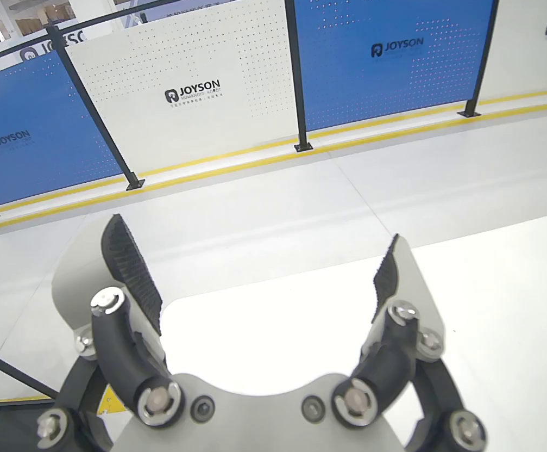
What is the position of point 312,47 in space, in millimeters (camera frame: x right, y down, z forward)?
(263, -1211, 1736)

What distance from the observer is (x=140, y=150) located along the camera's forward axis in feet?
6.70

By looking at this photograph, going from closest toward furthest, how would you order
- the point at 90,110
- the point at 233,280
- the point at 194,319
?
1. the point at 194,319
2. the point at 233,280
3. the point at 90,110

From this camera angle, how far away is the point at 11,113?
5.606ft

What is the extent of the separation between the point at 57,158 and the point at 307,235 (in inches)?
82.12

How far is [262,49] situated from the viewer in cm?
171.1

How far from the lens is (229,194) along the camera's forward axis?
1806 mm

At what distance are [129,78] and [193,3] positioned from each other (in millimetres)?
637

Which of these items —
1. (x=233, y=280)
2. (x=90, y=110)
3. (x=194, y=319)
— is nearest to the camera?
(x=194, y=319)

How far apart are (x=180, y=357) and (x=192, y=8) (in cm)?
195.2

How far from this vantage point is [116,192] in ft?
6.75

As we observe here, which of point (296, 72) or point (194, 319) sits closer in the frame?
point (194, 319)

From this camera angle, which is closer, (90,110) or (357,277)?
(357,277)

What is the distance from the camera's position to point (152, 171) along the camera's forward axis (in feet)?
7.13

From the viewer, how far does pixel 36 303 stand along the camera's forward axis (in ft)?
4.52

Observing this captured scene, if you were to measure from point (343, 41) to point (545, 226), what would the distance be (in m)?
1.81

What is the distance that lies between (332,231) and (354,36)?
1376 mm

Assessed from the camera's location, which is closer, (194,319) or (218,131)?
(194,319)

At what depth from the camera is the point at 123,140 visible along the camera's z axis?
1968 mm

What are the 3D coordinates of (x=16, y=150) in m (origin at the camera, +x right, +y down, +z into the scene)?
(-2.030, -0.593, 1.877)

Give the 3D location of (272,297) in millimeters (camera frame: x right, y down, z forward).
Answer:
(-2, 118, 430)

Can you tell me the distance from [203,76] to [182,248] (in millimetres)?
1198

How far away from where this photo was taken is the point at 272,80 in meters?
1.84
